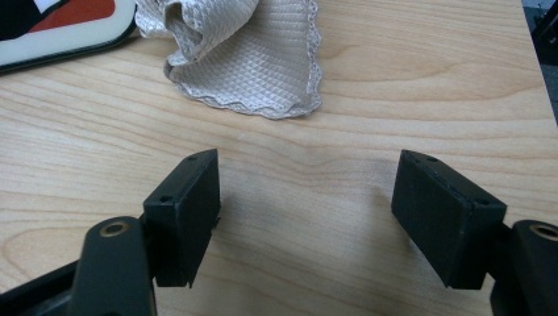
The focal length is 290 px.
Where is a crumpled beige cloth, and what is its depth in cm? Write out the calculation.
Position in the image: (254, 55)
Edge pixels: (166, 59), (316, 59)
Size in pixels = 316 - 166 = 150 px
True size ≈ 6.4 cm
Depth = focal length × true size / size in pixels = 290 × 6.4 / 150 = 12.4 cm
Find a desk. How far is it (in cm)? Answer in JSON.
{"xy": [421, 79], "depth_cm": 13.7}
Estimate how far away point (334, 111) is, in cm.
12.8
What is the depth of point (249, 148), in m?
0.119
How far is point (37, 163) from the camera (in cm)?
11.7
